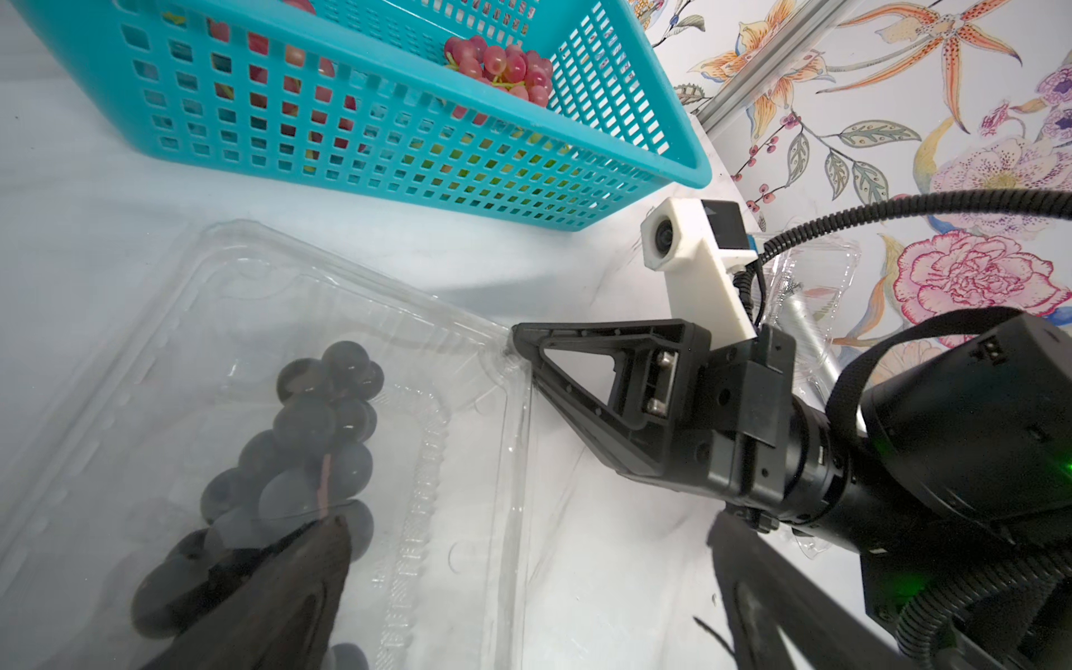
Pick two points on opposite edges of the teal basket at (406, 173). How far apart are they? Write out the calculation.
Physical size ≈ 31.9 cm
Edges: (105, 115), (687, 115)
Size in pixels = 687 − 105 = 582 px
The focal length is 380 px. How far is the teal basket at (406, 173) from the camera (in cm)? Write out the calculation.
Distance = focal length × physical size / size in pixels = 380 × 31.9 / 582 = 20.8 cm
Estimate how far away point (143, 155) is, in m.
0.171
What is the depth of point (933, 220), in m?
0.497
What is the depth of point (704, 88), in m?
0.633
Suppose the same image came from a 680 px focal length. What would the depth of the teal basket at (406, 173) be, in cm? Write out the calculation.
Distance = focal length × physical size / size in pixels = 680 × 31.9 / 582 = 37.3 cm
